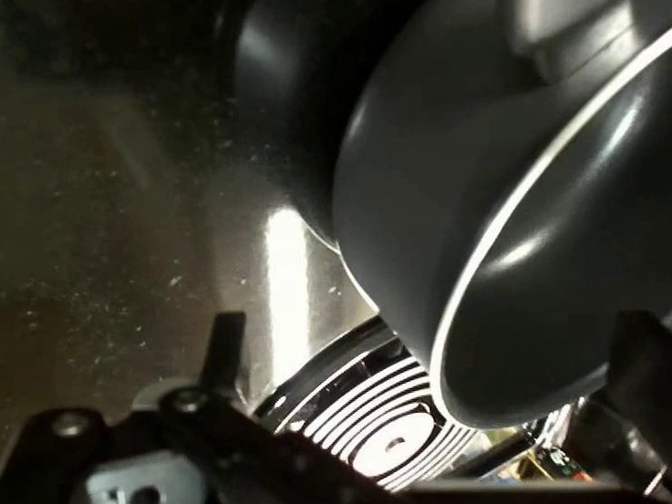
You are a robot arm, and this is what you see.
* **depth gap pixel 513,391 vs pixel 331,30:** 6.4 cm
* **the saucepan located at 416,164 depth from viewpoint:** 19.4 cm
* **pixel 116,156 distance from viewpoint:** 20.4 cm
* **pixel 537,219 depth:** 32.1 cm
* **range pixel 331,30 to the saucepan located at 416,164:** 5.7 cm
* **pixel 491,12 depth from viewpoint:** 19.2 cm
